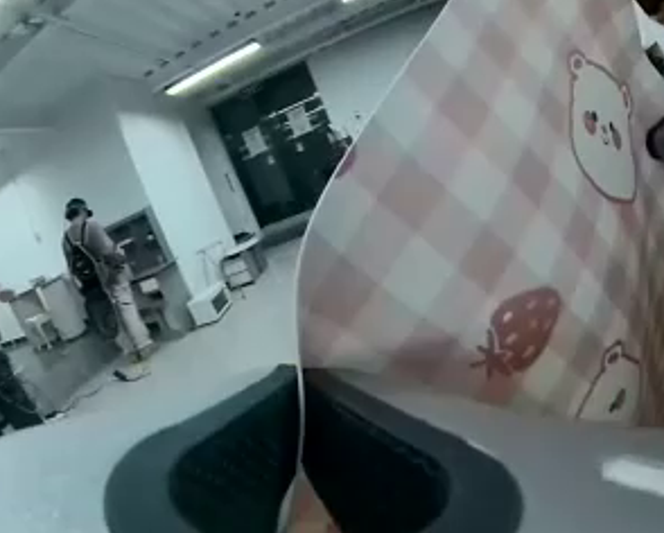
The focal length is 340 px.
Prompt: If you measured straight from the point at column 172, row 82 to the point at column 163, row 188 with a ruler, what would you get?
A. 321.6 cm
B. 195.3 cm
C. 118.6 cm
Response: C.

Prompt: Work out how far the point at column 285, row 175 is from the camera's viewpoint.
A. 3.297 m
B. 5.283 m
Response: B.

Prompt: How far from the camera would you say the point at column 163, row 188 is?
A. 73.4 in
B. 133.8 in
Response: B.

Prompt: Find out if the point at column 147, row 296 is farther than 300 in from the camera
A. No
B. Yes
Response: A.

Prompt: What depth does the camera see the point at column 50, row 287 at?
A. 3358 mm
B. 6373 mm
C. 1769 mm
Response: A.

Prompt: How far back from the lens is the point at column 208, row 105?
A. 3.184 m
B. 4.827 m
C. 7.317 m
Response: B.

